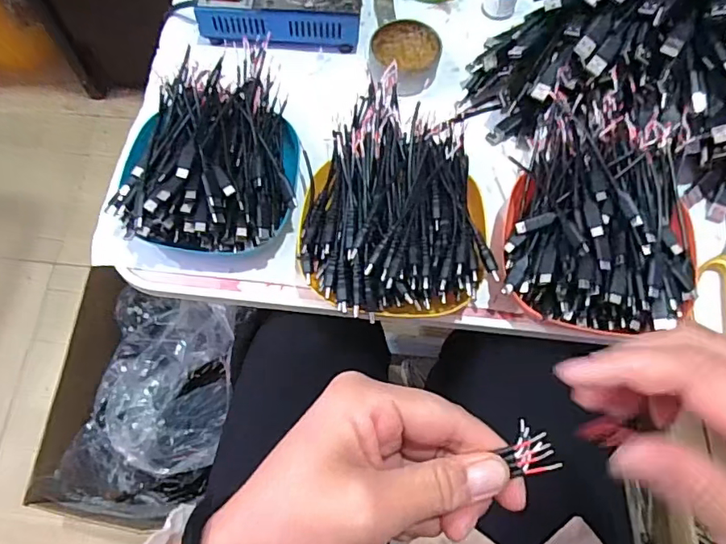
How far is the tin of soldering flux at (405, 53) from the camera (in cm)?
48.0
